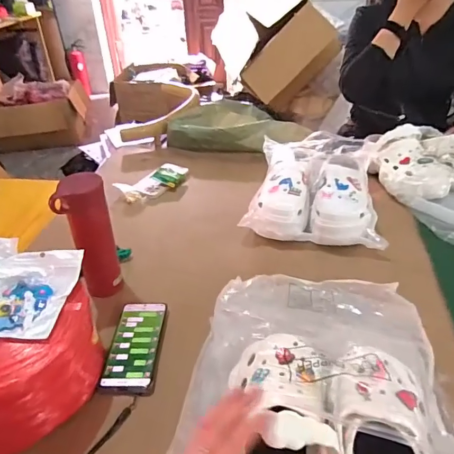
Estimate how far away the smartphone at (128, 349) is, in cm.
64.7
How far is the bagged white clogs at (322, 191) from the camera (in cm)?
95.8
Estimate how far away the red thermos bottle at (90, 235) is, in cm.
68.4
